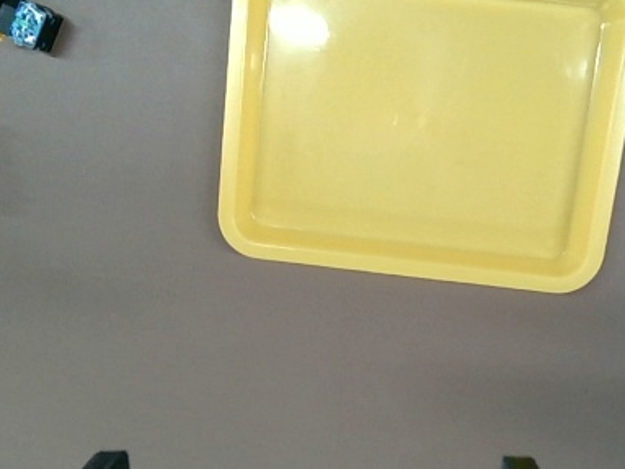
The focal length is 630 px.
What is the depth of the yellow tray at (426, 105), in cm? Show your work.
Real size ≈ 33.2 cm
Edges: (227, 93), (623, 136)
Size in the image = √((623 - 227)² + (136 - 93)²) = 398 px
Depth = focal length · real size / size in the image = 630 · 33.2 / 398 = 52.6 cm
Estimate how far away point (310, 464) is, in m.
0.615
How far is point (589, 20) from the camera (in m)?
0.530
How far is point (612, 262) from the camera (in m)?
0.564
